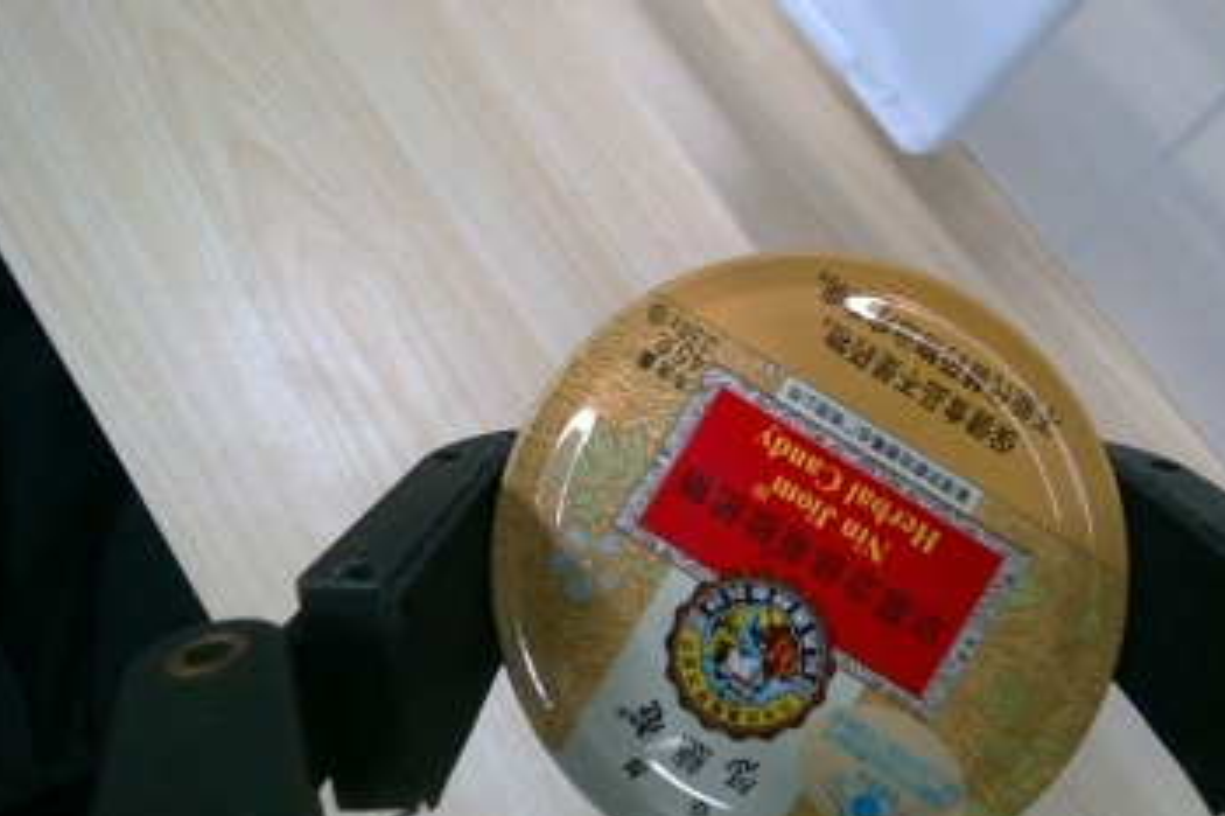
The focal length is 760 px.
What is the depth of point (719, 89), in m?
0.21
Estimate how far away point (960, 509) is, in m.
0.08
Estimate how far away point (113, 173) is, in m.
0.21
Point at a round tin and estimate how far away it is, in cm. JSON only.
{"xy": [806, 572], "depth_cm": 7.9}
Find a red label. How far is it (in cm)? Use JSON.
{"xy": [764, 506], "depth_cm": 8.0}
